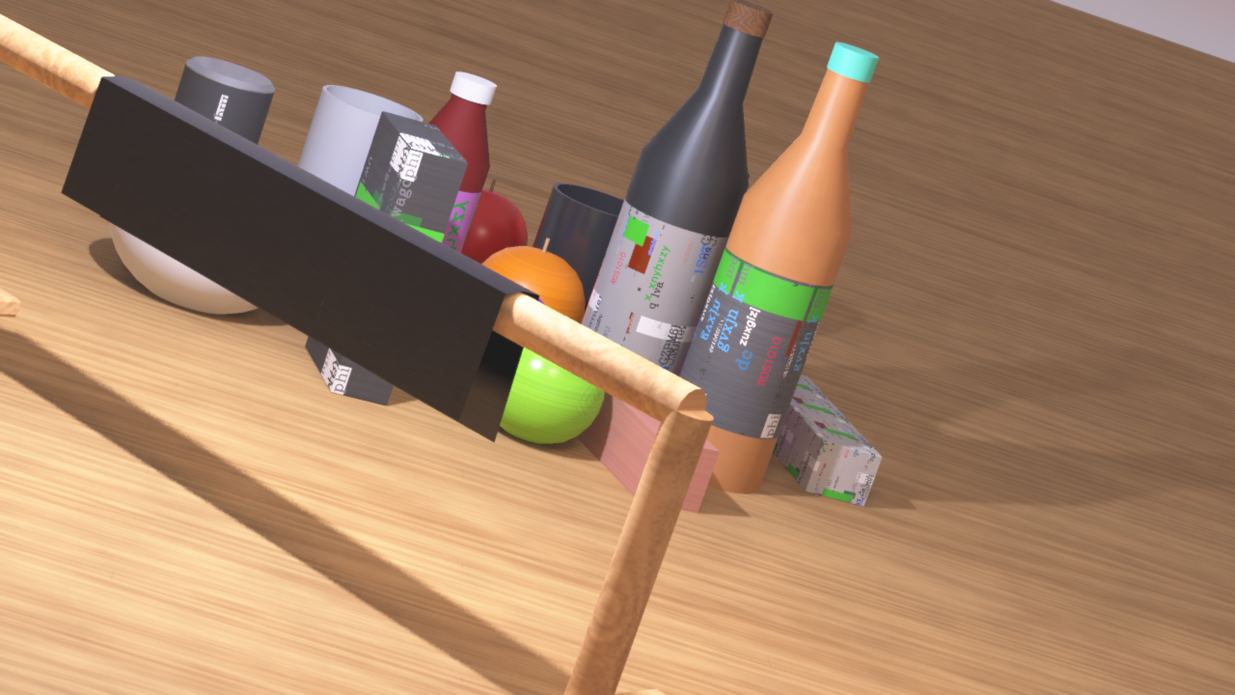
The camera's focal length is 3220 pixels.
**Question:** Camera distance of the box at (825, 448)?
**Answer:** 2.2 metres

**Question:** How far into the scene is the bottle at (681, 207), counting from the camera?
**Answer:** 2.1 metres

**Question:** How far off is point (753, 195) from whoever took this picture?
**Answer:** 2.1 metres

**Question:** Estimate the camera's range to point (623, 480).
**Answer:** 2.1 metres

**Question:** As seen in the photo, which lies farther from the camera: point (959, 294) or point (469, 204)?
**Answer:** point (959, 294)

**Question:** Could you estimate how far point (1035, 16) is from the camera?
**Answer:** 6.3 metres

**Question:** Let me know the depth of point (1048, 29).
**Answer:** 6.1 metres

